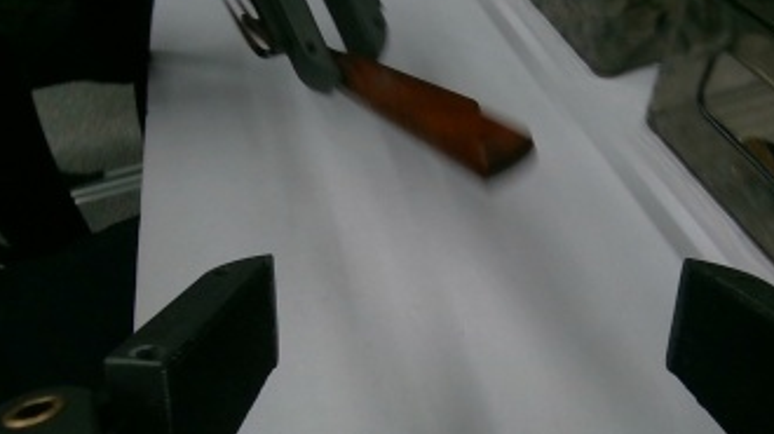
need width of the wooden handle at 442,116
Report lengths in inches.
0.6 in
